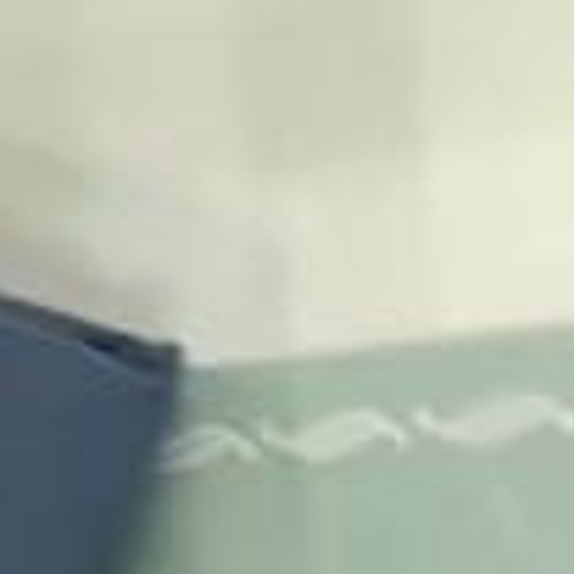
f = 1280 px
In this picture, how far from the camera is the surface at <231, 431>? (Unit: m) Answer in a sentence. Seen from the camera, the surface at <231, 431> lies at a depth of 0.302 m.
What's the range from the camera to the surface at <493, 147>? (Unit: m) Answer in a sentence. Relative to the camera, the surface at <493, 147> sits at a depth of 0.284 m.
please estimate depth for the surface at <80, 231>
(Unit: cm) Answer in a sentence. The surface at <80, 231> is at a depth of 31.5 cm.
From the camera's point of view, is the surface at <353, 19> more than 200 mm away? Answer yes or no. Yes
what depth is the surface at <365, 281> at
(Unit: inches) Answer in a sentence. The distance between the lens and the surface at <365, 281> is 11.5 in.
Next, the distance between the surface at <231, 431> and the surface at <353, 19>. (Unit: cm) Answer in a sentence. The straight-line distance between the surface at <231, 431> and the surface at <353, 19> is 9.7 cm.
